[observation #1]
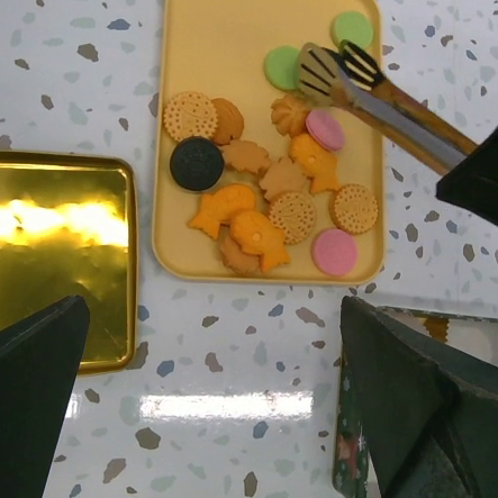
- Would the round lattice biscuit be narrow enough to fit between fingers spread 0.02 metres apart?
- No.
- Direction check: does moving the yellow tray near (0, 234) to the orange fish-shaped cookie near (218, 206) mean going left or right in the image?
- Right.
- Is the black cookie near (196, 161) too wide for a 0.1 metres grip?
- No.
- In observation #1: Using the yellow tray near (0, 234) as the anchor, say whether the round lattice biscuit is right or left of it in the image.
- Right.
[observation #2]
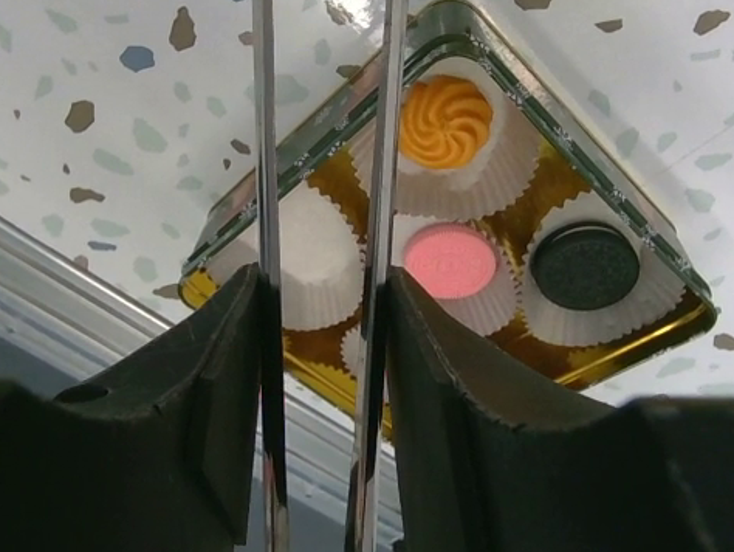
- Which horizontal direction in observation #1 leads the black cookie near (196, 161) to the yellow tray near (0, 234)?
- Left.
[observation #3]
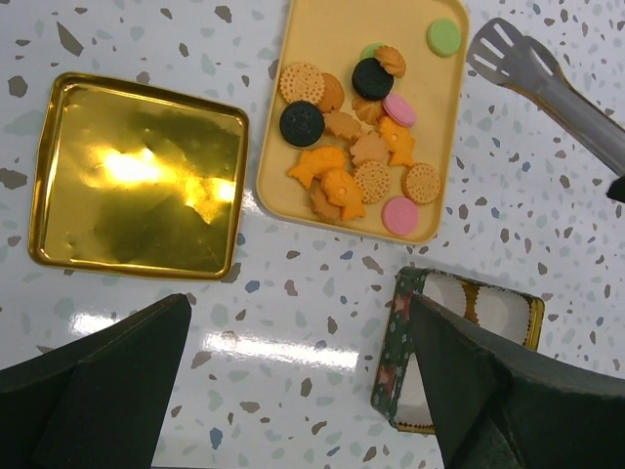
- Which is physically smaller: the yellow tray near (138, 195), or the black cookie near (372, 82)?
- The black cookie.
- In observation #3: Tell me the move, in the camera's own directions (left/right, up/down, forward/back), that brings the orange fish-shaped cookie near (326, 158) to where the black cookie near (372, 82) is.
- 0.050 metres right; 0.085 metres up; 0.012 metres forward.
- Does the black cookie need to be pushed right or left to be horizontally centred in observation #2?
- Left.
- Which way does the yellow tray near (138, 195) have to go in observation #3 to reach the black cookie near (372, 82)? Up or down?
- Up.
